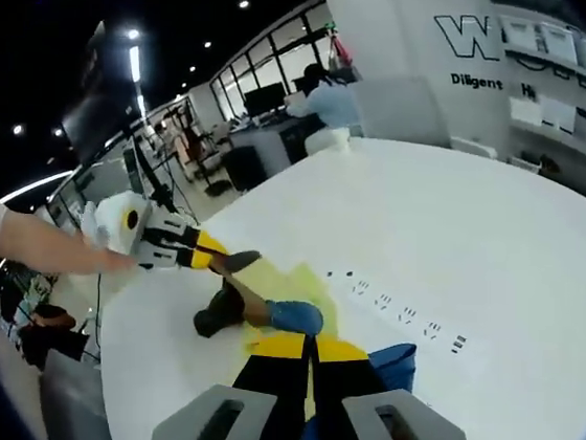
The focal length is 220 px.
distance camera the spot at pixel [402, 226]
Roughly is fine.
About 38 centimetres.

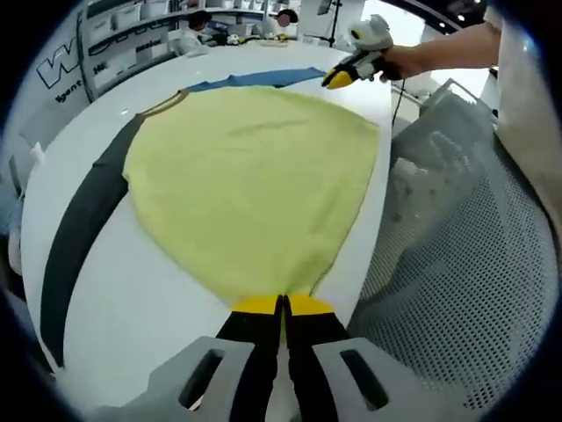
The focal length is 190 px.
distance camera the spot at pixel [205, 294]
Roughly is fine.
About 13 centimetres.

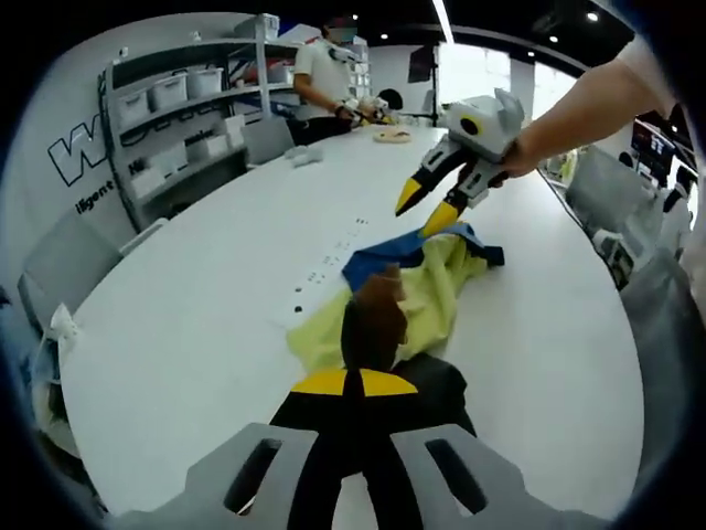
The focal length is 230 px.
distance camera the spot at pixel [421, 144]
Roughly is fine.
About 103 centimetres.

